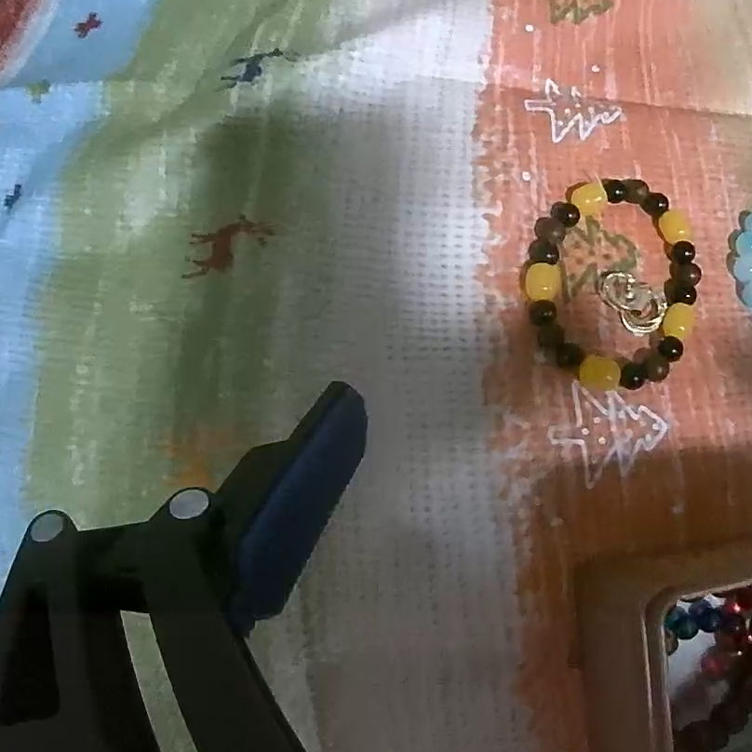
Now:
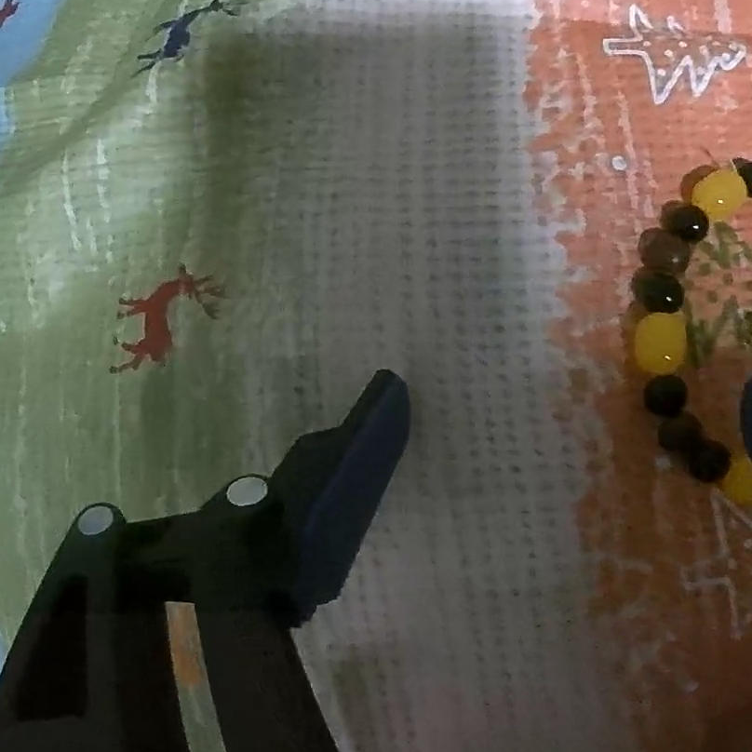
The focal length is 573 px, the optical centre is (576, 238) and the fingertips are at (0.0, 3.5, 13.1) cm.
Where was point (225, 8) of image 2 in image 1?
[285, 55]
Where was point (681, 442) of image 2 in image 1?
[552, 343]
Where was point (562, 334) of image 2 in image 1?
[481, 273]
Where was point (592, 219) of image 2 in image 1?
[506, 207]
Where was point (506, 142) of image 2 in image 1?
[458, 159]
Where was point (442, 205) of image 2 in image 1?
[417, 192]
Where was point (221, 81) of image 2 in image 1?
[279, 102]
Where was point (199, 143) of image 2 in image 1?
[260, 141]
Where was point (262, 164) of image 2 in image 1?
[303, 157]
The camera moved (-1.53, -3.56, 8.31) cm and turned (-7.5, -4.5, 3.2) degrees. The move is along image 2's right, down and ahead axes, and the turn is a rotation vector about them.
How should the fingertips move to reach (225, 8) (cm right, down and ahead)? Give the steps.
In image 1: (285, 55)
Lens distortion: too large to triangulate
Depth ≈ 13.1 cm
Right of the camera ≈ -10.0 cm
Down from the camera ≈ -6.5 cm
From the fingertips = (right, down, depth) − fingertips = (-10.0, -6.5, 13.1) − (0.0, 3.5, 13.1) = (-10.0, -10.0, 0.0) cm
Between the fingers? no
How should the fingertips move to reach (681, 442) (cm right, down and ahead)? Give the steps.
In image 1: (552, 343)
Lens distortion: small
Corrected for the turn = (552, 343) rotated by (7.5, 4.5, -3.2) degrees = (601, 267)
Shift in y = 267 − 442 = -175 px
Pixels from centre = 267 − 238 = 29 px
Depth = (focal length × move down − pixels from centre × move ahead) / shift = (573 × (-3.56) − 29 × 8.31) / (-175) = (-2039.88 − 240.99) / (-175) = -2280.87 / (-175) = 13.0 cm
Right of the camera ≈ 2.5 cm
Down from the camera ≈ 4.9 cm
From the fingertips = (right, down, depth) − fingertips = (2.5, 4.9, 13.0) − (0.0, 3.5, 13.1) = (2.5, 1.4, -0.1) cm
Between the fingers? maybe
